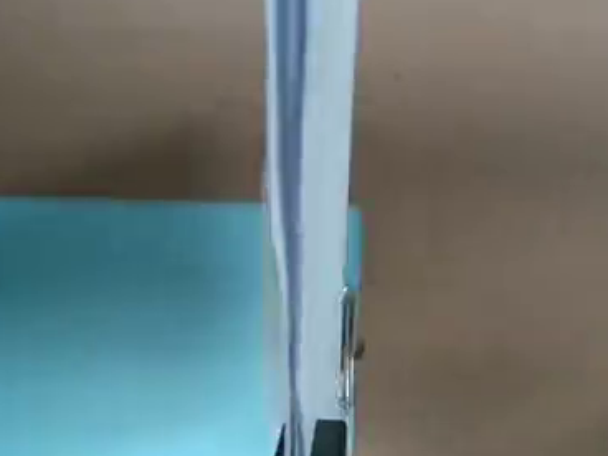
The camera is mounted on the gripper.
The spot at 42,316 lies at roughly 18 inches from the camera.
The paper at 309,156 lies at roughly 5 inches from the camera.
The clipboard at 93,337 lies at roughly 19 inches from the camera.
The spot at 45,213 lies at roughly 18 inches from the camera.
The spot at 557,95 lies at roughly 18 inches from the camera.
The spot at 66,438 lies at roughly 19 inches from the camera.
